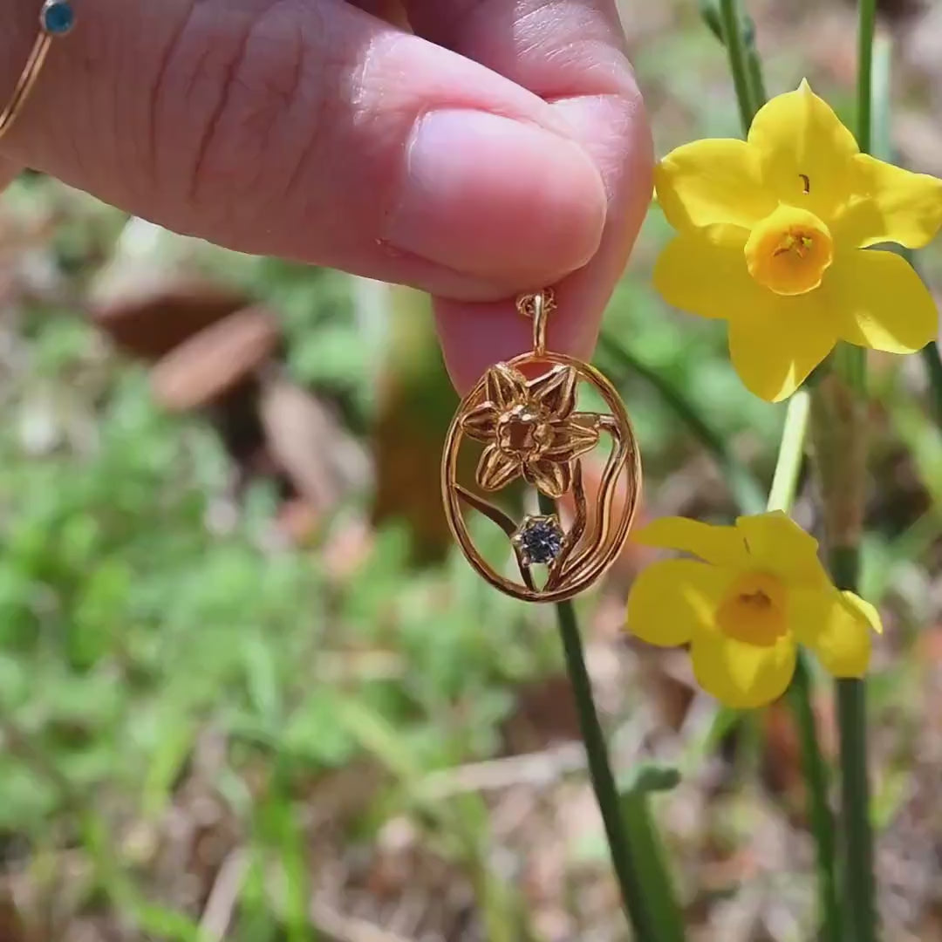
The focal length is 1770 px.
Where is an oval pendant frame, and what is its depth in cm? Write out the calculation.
Position in the image: (603, 524)
Edge pixels: (539, 601), (573, 358)
Size in pixels = √((573 - 539)² + (601 - 358)²) = 245 px
Physical size ≈ 1.9 cm
Depth = focal length × physical size / size in pixels = 1770 × 1.9 / 245 = 13.7 cm
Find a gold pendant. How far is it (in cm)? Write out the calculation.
Position in the image: (546, 463)
Edge pixels: (527, 296), (557, 599)
Size in pixels = √((557 - 527)² + (599 - 296)²) = 304 px
Physical size ≈ 2.3 cm
Depth = focal length × physical size / size in pixels = 1770 × 2.3 / 304 = 13.4 cm
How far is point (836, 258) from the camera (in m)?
0.124
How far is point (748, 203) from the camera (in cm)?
12.5
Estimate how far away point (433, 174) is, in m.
0.139
